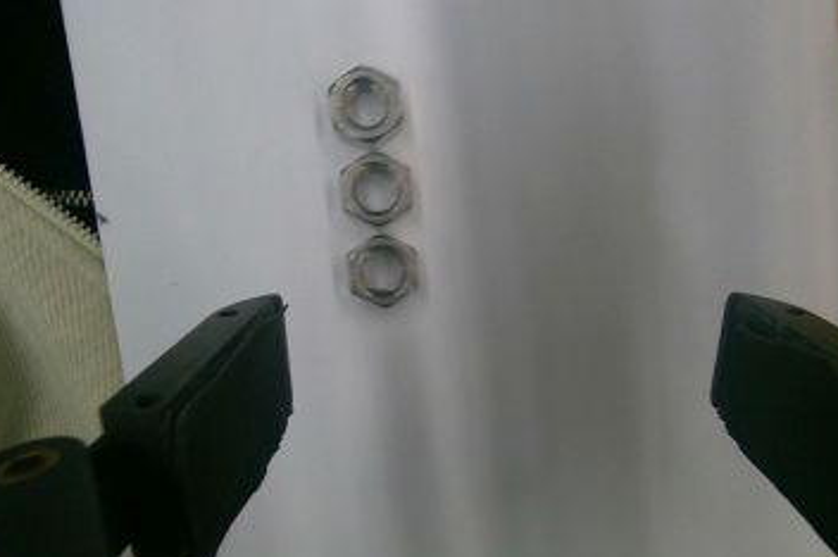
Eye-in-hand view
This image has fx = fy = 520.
Prompt: What's the minimum gripper opening that fits around the steel hex nut near (374, 163)?
A) 4.0 cm B) 2.2 cm
Response: B) 2.2 cm

Prompt: Looking at this photo, what's the depth of the steel hex nut near (374, 163)?
A) 31.0 cm B) 16.2 cm
Response: B) 16.2 cm

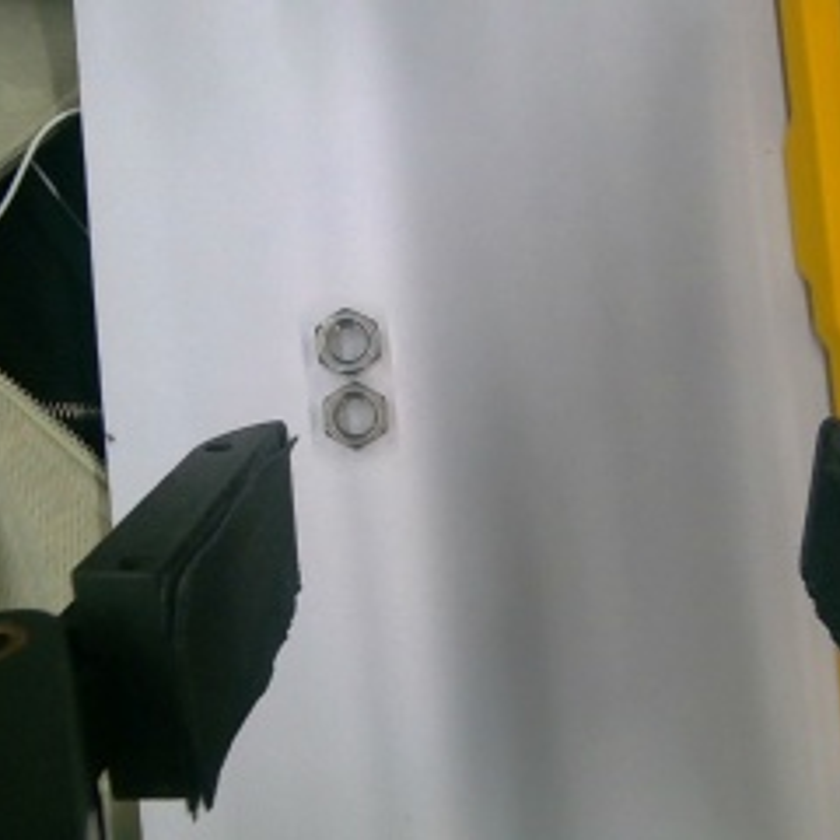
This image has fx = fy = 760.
Prompt: What's the minimum gripper opening that fits around the hex nut near (355, 407) in centimetres?
Response: 2.2 cm

Prompt: Looking at this photo, what's the depth of the hex nut near (355, 407)?
A) 86.4 cm B) 155.9 cm C) 26.6 cm D) 47.9 cm
Response: C) 26.6 cm

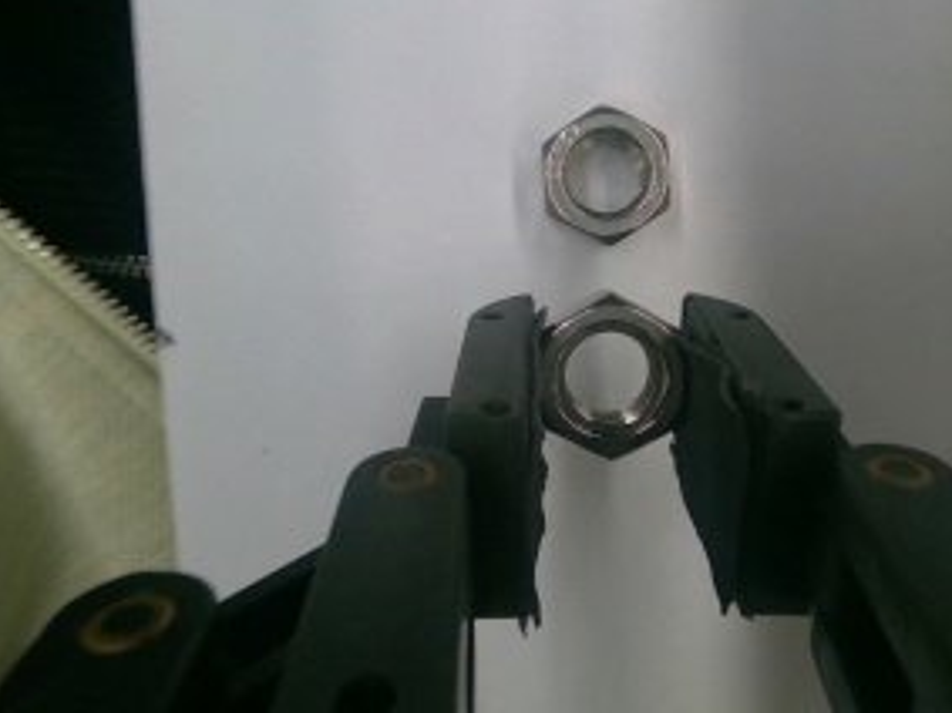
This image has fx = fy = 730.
Prompt: Looking at this photo, what's the depth of the steel hex nut near (607, 126)?
A) 21.6 cm B) 12.4 cm C) 7.1 cm
Response: B) 12.4 cm

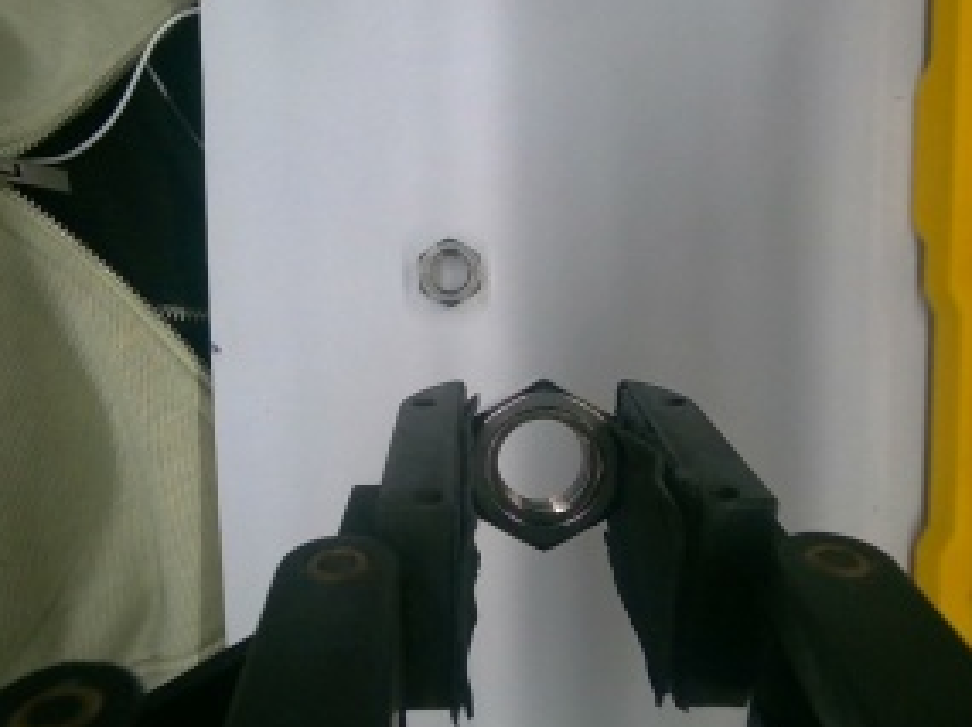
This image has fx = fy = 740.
Prompt: Looking at this photo, what's the depth of the steel hex nut near (448, 264)?
A) 13.0 cm B) 26.2 cm C) 52.8 cm D) 6.5 cm
Response: B) 26.2 cm

